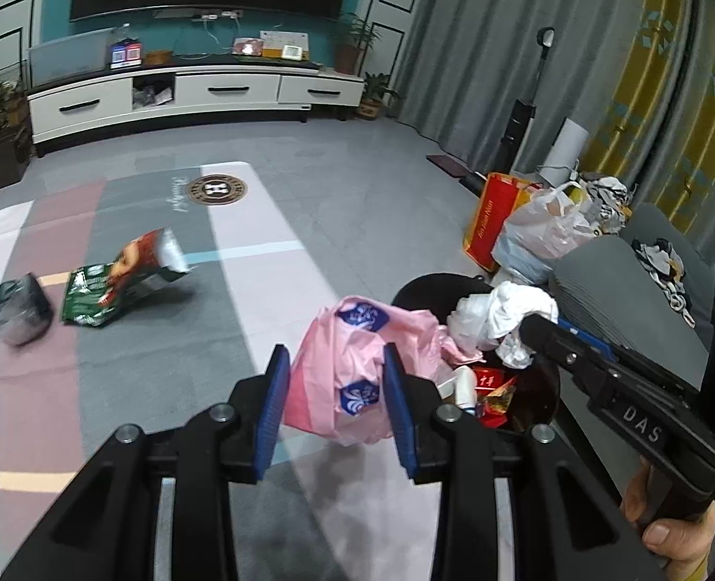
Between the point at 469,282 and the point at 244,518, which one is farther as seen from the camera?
the point at 469,282

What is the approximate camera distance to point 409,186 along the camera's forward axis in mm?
1544

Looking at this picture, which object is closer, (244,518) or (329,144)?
(244,518)

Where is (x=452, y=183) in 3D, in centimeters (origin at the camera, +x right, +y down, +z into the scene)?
(56.3, -61.4, 174.5)

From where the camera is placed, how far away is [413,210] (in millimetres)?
1375

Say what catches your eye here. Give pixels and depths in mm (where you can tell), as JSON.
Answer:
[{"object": "red bag", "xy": [494, 219], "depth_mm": 1094}, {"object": "pink plastic bag", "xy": [351, 354], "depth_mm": 113}, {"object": "black trash bin", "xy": [413, 292], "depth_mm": 365}, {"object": "dark crumpled wrapper", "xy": [17, 307]}, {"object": "green-red snack bag", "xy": [121, 281], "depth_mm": 200}, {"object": "grey sofa", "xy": [622, 277]}]

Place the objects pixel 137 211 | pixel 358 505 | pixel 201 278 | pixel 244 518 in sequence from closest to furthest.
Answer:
pixel 244 518 → pixel 358 505 → pixel 201 278 → pixel 137 211

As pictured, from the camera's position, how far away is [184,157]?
3.973ft

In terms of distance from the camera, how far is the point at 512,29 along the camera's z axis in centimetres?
136.3

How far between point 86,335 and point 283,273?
206mm

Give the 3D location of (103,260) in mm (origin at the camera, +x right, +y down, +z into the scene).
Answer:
(-264, -28, 257)

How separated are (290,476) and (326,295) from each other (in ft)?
0.583

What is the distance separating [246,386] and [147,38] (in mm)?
2033

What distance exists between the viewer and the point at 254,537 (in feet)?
0.507

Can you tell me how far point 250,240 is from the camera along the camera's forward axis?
1.117ft

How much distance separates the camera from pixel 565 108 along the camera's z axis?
4.420 ft

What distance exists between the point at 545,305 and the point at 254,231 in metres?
0.307

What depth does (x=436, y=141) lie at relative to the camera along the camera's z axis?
225.4 cm
